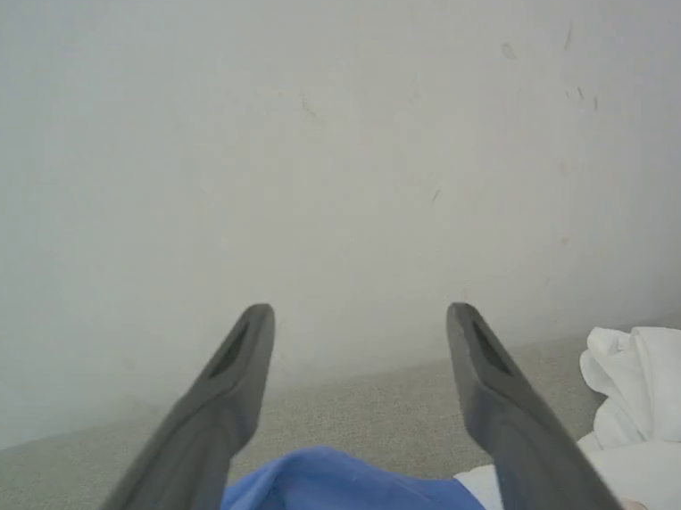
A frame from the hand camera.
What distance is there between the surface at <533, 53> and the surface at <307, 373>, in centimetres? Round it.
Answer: ~44 centimetres
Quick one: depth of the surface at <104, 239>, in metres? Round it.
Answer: ~0.48 metres
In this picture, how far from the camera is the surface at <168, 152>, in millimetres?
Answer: ~448 millimetres
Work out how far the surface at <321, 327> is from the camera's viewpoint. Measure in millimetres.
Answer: ~532 millimetres
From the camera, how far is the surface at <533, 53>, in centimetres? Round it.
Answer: ~43 centimetres
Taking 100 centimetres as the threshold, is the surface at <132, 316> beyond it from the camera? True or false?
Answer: false
